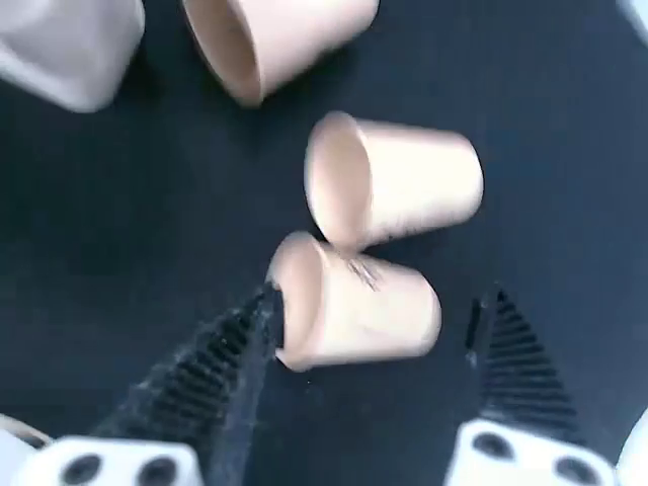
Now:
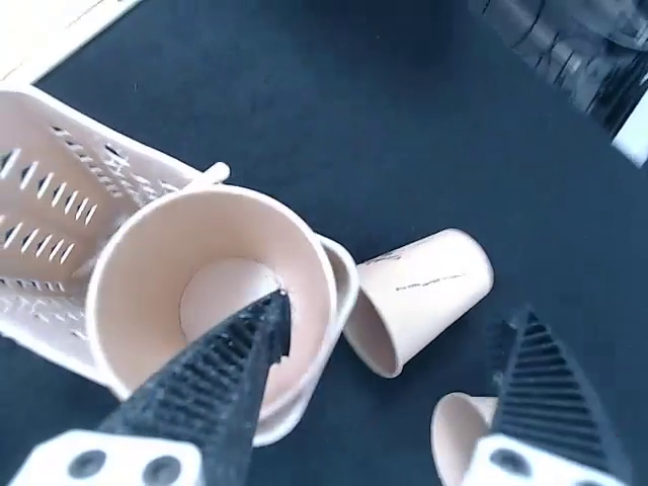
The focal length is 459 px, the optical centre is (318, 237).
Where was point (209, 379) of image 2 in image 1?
on the gripper
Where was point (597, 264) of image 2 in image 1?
[500, 18]
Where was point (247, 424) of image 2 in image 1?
on the gripper
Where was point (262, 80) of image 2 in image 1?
out of view
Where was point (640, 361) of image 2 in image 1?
[523, 131]
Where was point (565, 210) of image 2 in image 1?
out of view
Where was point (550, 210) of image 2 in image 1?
out of view
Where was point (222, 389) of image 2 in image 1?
on the gripper
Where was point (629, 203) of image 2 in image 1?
out of view
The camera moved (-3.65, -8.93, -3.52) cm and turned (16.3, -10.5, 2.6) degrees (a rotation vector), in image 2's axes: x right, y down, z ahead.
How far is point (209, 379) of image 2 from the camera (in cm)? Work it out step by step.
Same point in image 1: it moves with the camera, so can't triangulate
Estimated depth ≈ 9.8 cm
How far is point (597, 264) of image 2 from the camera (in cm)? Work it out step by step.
Same point in image 1: (500, 18)
Lens distortion: small
Corrected for the turn = (500, 18) rotated by (-16.3, 10.5, -2.6) degrees = (576, 141)
Shift in y = 141 - 264 = -123 px
Pixels from centre = 141 - 237 = -96 px
Depth = (focal length * move down - pixels from centre * move ahead) / shift = (459 * (-8.93) - (-96) * (-3.52)) / (-123) = (-4098.87 - 337.92) / (-123) = -4436.79 / (-123) = 36.1 cm
